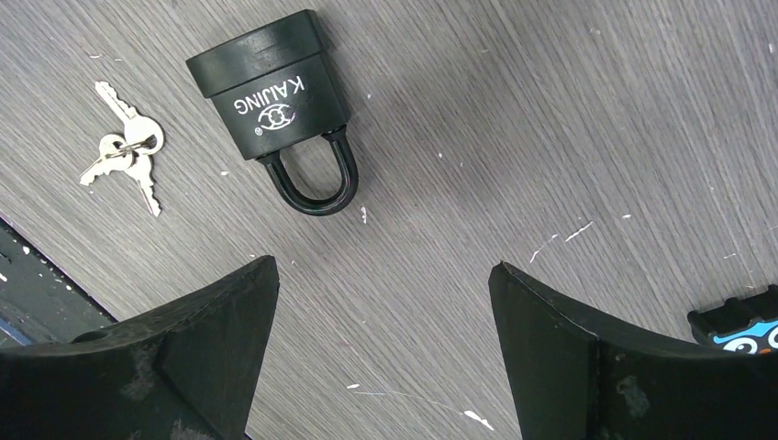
Prompt: If this photo were flipped upside down, would the black padlock appear above the small silver key at (112, 142)?
Response: no

Prompt: Rotating the picture 90 degrees counterclockwise, which would sit farther right, the black padlock or the small silver key at (112, 142)?
Response: the small silver key

Prompt: In the picture, is moving to the black padlock from the centre a move away from or towards the right edge?
Response: away from

Prompt: Which way should the gripper drift, right or left, to bump into the black padlock?
Response: left

